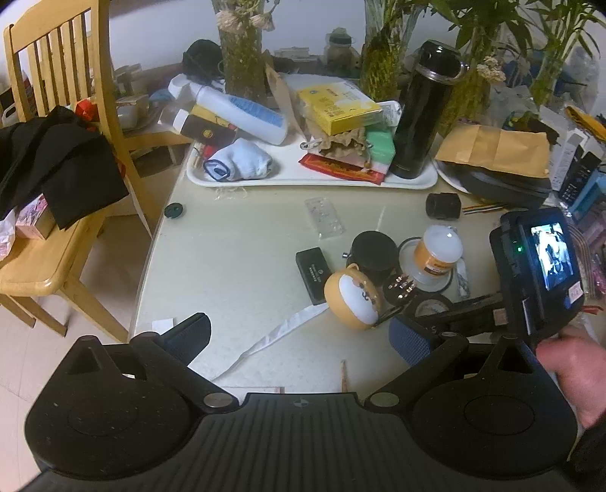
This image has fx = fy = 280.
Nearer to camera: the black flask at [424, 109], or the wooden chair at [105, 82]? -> black flask
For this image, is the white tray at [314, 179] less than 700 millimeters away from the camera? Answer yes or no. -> yes
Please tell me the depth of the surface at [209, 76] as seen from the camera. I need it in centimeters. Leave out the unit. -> 60.9
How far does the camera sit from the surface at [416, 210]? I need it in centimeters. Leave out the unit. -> 41.6
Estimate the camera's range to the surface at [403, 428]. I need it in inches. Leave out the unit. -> 2.0
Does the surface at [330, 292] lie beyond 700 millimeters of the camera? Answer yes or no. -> no
